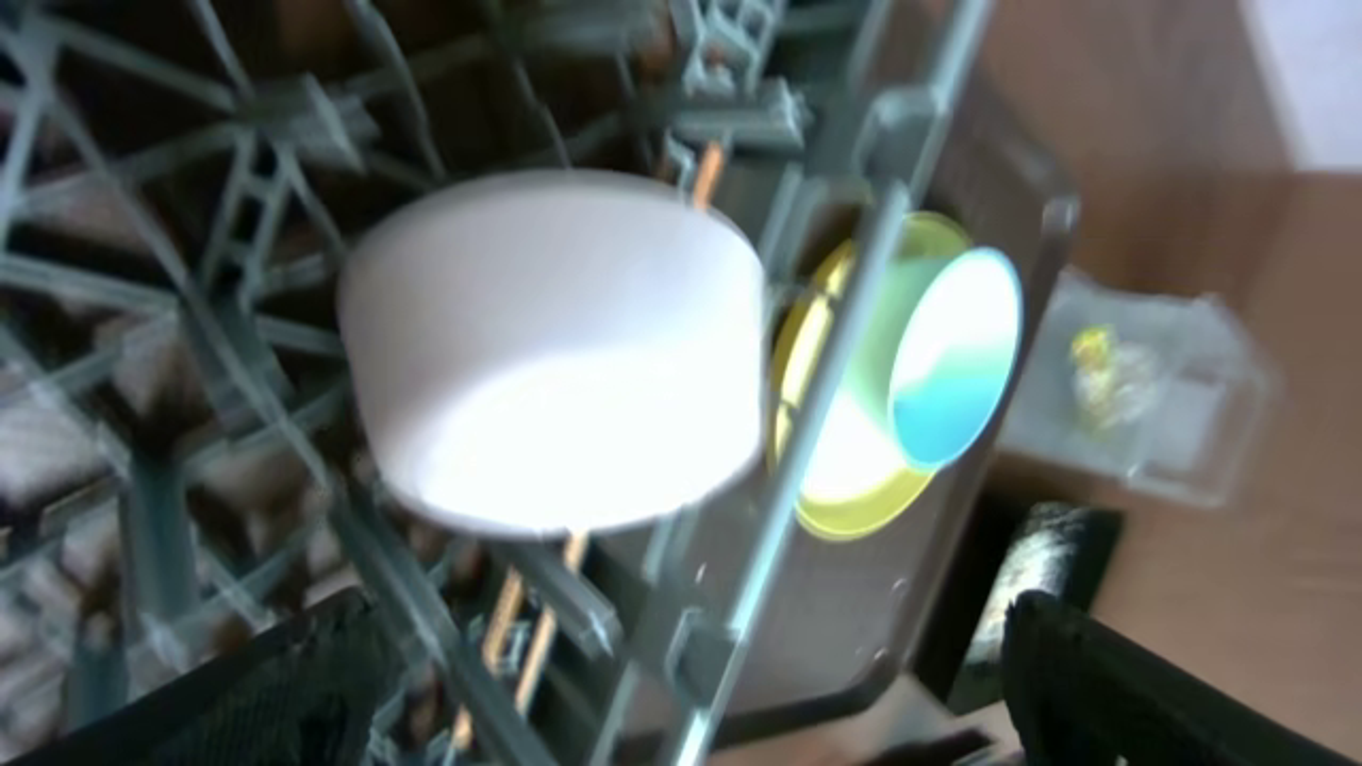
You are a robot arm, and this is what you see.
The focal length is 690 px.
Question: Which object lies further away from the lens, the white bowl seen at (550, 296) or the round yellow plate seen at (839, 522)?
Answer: I'd go with the round yellow plate.

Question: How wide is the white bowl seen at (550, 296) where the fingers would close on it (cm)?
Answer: Something like 10.6 cm.

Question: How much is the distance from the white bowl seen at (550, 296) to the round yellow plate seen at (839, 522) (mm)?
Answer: Estimated: 301 mm.

